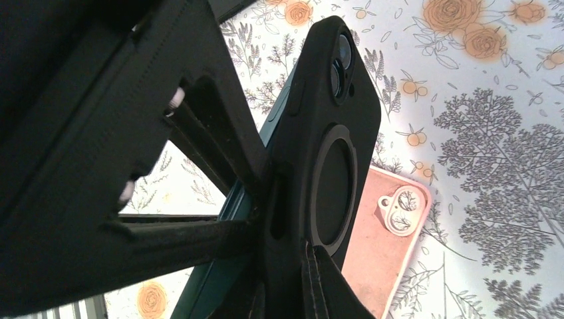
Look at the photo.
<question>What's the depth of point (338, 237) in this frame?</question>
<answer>around 12.5 cm</answer>
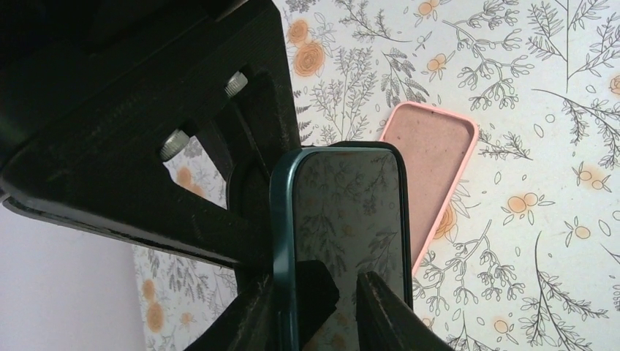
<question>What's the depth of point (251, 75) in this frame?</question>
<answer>around 7.6 cm</answer>
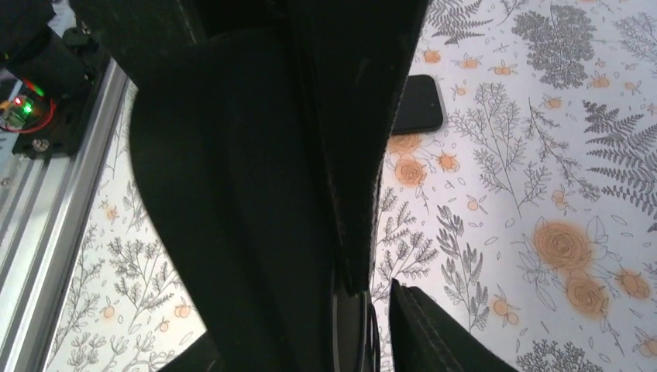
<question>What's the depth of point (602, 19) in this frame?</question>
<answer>around 38.2 cm</answer>
